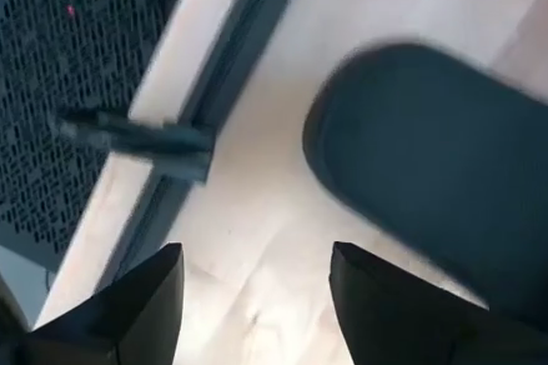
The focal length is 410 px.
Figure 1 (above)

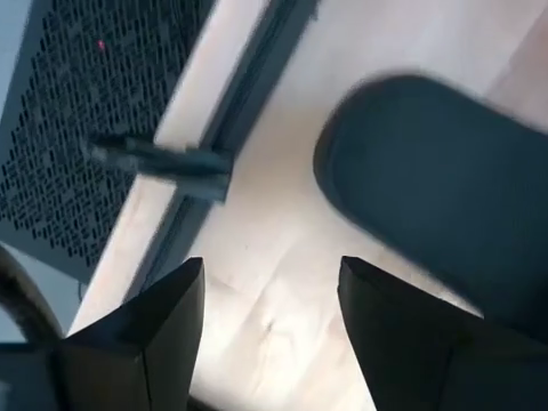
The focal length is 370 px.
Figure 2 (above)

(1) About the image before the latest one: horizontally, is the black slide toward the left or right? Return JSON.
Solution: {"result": "right"}
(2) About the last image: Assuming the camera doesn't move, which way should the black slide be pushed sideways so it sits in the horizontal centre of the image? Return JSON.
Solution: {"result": "left"}
